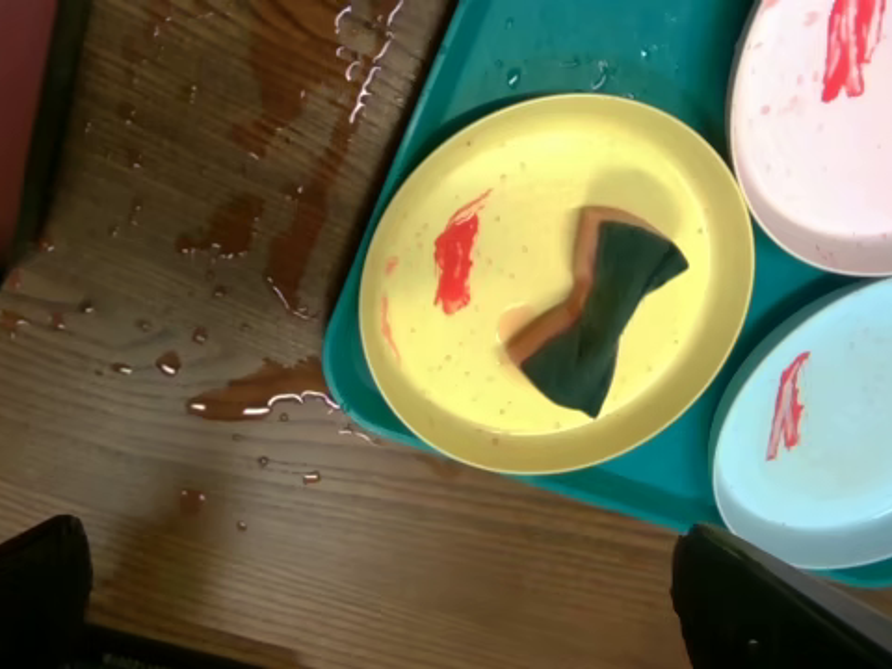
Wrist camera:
[INFO] left-right and up-down from the gripper axis to the blue tray at (647,49): 11.5 centimeters right; 7.0 centimeters up
[INFO] fingertip approach offset of the blue tray at (647,49): 21.8 centimeters
